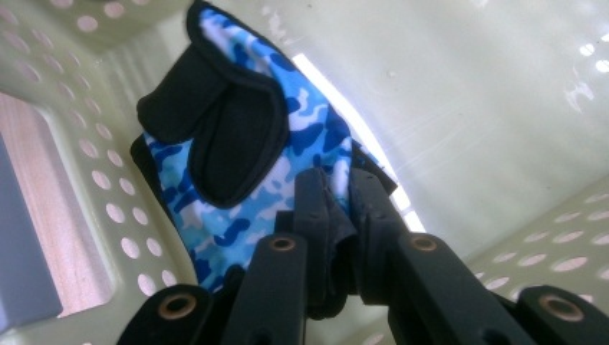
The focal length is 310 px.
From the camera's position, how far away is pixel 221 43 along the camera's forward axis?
9.5 cm

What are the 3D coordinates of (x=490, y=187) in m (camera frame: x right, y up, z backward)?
(0.089, -0.007, -0.148)

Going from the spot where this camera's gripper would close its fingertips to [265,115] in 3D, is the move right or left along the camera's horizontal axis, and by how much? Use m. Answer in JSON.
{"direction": "left", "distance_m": 0.020}

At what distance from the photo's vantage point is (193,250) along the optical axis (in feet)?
0.341

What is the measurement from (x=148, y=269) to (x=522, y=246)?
0.146 meters

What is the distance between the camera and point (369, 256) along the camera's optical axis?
7.1 centimetres

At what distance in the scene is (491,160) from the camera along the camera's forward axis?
151 mm

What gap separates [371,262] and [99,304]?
0.079 meters

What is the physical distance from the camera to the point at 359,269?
73mm

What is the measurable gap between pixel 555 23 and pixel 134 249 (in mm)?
230

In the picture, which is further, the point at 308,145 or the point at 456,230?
the point at 456,230

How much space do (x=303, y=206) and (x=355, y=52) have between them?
0.124 metres

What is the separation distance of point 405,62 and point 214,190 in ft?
0.405

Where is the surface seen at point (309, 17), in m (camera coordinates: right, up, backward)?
(0.003, 0.087, -0.176)

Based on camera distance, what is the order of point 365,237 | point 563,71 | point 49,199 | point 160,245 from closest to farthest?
point 365,237 → point 49,199 → point 160,245 → point 563,71

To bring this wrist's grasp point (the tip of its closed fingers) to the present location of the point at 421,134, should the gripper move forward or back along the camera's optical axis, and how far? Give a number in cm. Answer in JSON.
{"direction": "forward", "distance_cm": 4.4}

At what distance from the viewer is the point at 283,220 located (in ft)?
0.254

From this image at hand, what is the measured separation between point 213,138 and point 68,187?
0.052m

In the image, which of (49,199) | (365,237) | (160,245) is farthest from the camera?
(160,245)

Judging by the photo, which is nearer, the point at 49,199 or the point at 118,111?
the point at 49,199

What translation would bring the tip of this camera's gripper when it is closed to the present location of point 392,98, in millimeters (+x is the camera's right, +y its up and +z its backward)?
(37, 45, -50)

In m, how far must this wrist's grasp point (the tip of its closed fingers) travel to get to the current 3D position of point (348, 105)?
0.067

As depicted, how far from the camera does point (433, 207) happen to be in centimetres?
14.8

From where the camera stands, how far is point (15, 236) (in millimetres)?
78

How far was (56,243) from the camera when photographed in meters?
0.088

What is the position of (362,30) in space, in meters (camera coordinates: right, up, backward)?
(0.032, 0.078, -0.172)

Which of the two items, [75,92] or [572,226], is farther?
[75,92]
